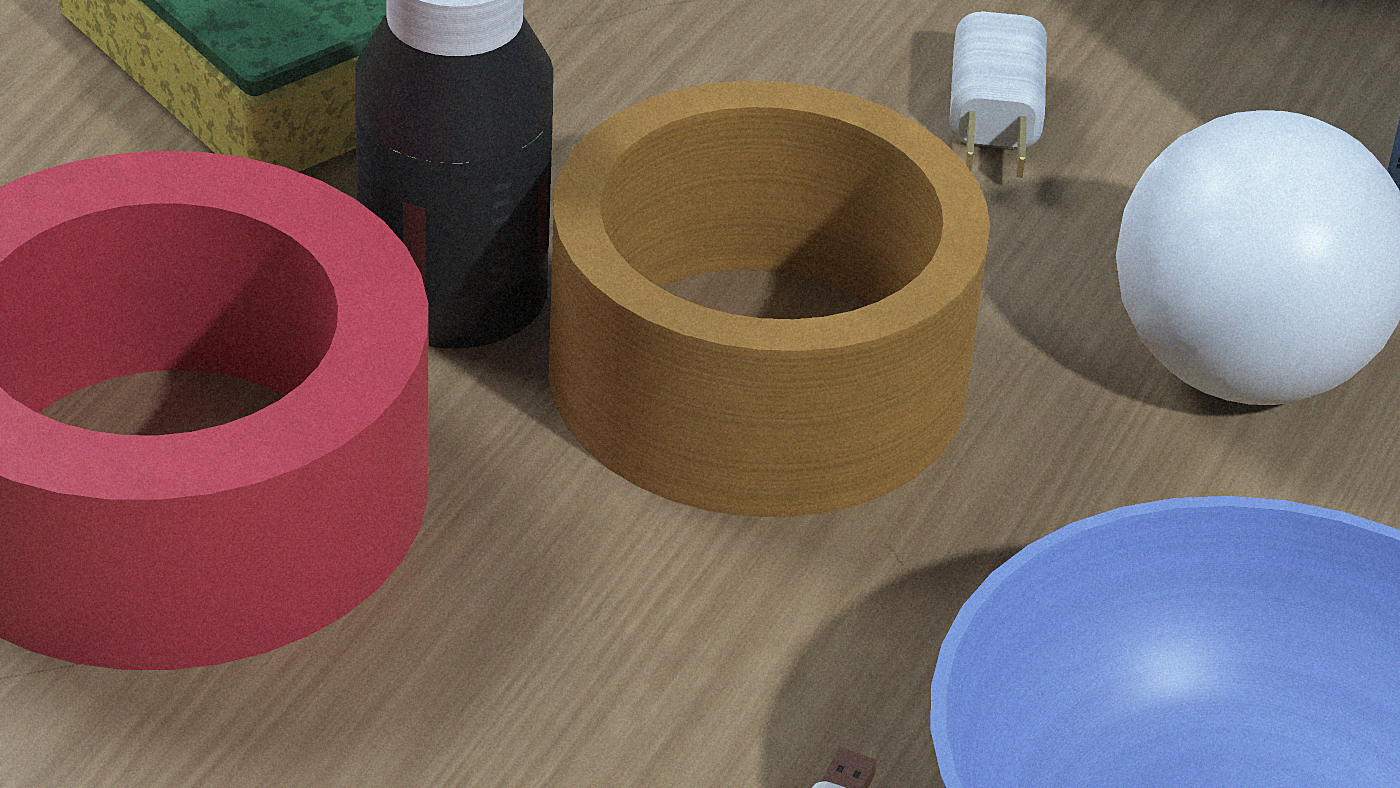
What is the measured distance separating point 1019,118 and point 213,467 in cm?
25.6

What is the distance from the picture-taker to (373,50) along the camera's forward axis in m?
0.739

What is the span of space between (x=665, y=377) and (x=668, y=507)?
3.5 cm

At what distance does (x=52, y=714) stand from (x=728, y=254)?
205 millimetres

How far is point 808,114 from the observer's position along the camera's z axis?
768 millimetres

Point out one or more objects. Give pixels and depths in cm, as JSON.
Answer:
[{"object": "ball", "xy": [1263, 257], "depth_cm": 72.7}, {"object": "charger", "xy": [998, 83], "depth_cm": 83.1}]

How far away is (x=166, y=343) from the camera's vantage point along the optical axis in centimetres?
75.6

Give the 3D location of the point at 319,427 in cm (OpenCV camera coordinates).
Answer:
(-7.7, 0.7, 67.7)

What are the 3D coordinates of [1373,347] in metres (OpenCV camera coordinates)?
(0.150, -0.010, 0.745)

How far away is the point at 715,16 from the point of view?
0.879 meters

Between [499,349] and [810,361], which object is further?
[499,349]

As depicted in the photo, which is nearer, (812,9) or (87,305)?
(87,305)

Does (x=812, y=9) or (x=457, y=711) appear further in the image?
(x=812, y=9)

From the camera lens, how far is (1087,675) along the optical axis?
26.87 inches

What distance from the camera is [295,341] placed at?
743 mm

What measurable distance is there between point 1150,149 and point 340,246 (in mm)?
229

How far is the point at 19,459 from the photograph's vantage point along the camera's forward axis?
0.666 m

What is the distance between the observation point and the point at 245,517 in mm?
669
